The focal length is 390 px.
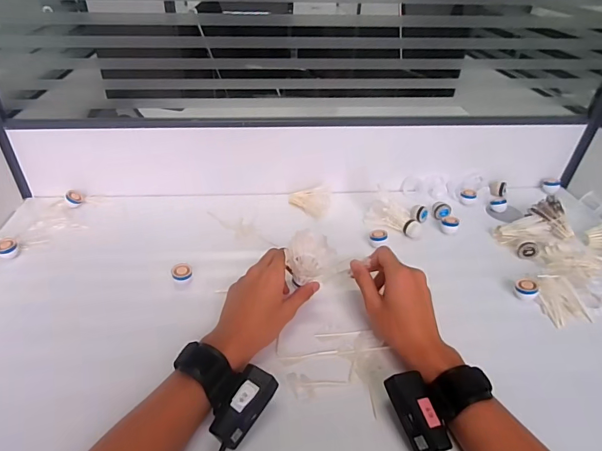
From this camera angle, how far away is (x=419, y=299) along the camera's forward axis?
42.6 cm

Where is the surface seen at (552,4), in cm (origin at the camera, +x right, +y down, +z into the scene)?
(46.8, -41.2, 75.6)

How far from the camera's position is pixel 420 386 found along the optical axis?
1.227 feet

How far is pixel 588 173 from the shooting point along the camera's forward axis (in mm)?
738

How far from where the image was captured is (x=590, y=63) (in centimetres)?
77.6

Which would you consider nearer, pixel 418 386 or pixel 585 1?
pixel 418 386

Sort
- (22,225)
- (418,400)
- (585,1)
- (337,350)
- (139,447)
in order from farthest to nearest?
(585,1) → (22,225) → (337,350) → (418,400) → (139,447)

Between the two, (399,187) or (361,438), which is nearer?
(361,438)

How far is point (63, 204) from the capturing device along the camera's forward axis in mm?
640

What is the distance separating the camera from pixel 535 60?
839mm

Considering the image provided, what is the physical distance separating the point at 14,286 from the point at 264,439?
1.367 feet

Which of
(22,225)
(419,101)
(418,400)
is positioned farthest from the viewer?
(419,101)

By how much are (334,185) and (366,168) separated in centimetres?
6.7

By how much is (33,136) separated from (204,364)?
51.2 cm

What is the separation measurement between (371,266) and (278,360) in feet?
0.505

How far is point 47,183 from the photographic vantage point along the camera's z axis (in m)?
0.671

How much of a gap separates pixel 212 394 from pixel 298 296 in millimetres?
156

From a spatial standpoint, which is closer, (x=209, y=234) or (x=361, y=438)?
(x=361, y=438)

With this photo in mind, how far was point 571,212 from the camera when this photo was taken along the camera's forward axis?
28.68 inches

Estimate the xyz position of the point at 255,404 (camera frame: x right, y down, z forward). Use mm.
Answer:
(-42, 166, 361)

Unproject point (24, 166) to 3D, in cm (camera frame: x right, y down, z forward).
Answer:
(-46.3, -9.9, 63.3)

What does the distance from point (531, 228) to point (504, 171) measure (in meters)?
0.158

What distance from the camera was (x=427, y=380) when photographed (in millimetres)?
394
